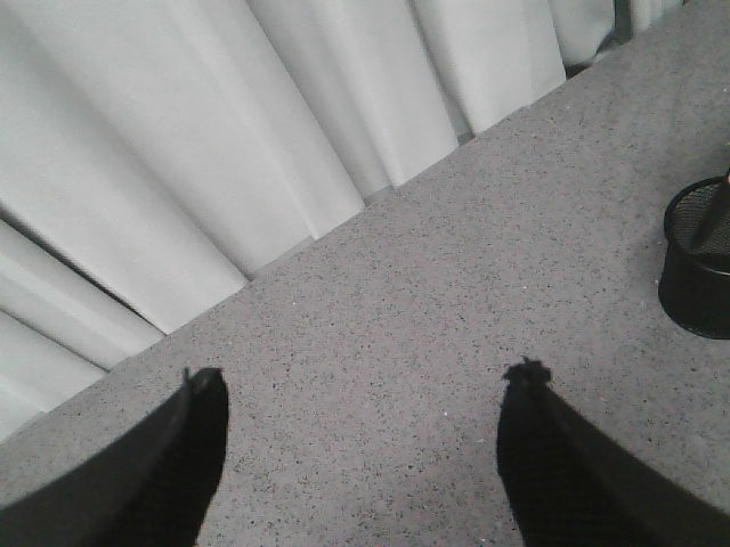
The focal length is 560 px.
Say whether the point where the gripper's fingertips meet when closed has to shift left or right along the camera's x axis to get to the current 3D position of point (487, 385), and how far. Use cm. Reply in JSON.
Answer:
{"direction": "right", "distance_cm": 10.4}

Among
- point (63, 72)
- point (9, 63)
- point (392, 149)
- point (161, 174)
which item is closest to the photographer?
point (9, 63)

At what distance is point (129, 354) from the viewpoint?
24.33 inches

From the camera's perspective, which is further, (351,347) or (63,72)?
(351,347)

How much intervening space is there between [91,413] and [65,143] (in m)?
0.297

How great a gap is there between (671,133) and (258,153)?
0.415 m

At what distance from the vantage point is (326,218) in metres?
0.624

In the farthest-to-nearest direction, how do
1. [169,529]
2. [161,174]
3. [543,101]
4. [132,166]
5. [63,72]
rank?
1. [543,101]
2. [161,174]
3. [132,166]
4. [63,72]
5. [169,529]

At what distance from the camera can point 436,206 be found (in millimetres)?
615

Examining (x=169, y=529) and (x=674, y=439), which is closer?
(x=169, y=529)

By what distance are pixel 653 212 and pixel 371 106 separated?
0.286m

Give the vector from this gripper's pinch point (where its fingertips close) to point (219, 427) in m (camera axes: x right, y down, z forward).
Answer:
(-0.027, 0.000, -0.012)

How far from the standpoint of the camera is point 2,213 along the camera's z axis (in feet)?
1.514

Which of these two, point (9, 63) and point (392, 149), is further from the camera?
point (392, 149)

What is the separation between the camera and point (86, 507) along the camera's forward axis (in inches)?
2.62

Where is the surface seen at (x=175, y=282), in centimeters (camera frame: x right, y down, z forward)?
(-19.6, 3.2, 57.9)

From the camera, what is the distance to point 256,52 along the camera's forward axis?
0.463 metres

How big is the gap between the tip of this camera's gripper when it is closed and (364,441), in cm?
39.1

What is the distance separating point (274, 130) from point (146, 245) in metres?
0.164

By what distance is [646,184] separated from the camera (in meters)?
0.551

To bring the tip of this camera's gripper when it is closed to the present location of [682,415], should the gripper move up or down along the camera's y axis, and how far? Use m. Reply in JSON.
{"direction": "down", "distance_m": 0.089}

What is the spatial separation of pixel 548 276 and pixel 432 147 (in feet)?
0.677

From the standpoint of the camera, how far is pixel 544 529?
0.091m

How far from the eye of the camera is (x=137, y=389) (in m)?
0.590

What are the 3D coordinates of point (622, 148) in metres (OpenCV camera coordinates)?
(0.264, -0.105, 0.584)

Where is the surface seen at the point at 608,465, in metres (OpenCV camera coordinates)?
(0.034, 0.030, 0.079)

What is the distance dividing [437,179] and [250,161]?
0.214 metres
